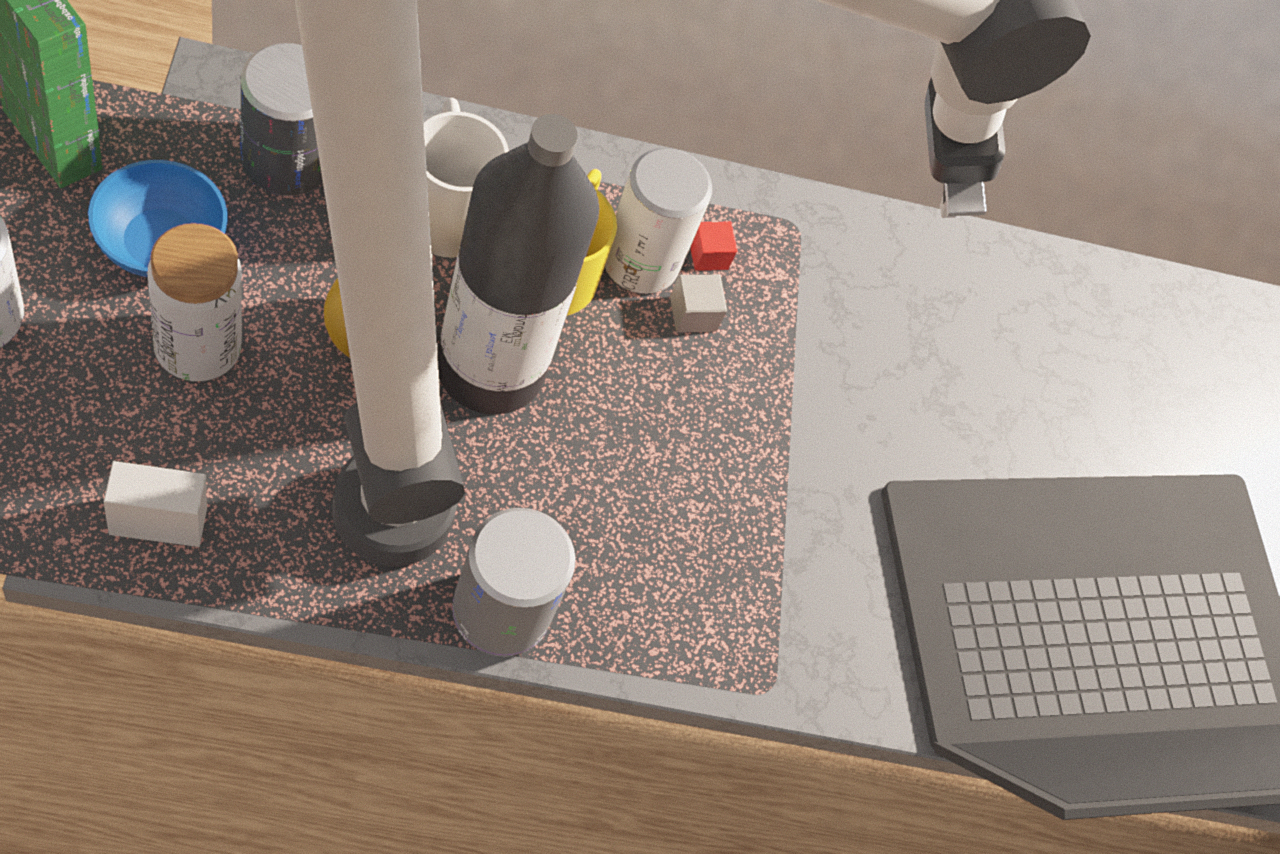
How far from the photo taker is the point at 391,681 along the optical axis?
6.971 ft

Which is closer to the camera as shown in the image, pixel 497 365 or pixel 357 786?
pixel 497 365

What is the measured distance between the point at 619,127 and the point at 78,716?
96.3cm

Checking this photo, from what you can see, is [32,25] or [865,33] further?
[865,33]

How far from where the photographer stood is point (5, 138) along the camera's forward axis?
1.364 m

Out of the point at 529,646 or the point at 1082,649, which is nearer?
the point at 529,646

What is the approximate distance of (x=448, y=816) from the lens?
206.4cm

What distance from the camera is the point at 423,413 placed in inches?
43.08

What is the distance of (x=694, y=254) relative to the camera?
56.83 inches

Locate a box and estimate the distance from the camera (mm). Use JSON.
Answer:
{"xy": [156, 504], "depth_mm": 1189}

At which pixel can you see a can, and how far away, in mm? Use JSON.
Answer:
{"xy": [657, 219], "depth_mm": 1324}

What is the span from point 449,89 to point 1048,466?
0.706m

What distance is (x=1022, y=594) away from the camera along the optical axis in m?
1.355

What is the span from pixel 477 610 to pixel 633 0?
25.50 inches

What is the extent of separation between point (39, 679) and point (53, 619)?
0.077 meters

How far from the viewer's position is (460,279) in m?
1.218

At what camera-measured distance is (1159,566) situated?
139.5 cm

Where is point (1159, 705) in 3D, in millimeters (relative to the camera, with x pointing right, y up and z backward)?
(407, -218, -1336)

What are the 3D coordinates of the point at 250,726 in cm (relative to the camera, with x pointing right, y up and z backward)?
(-47.2, -36.3, -206.3)
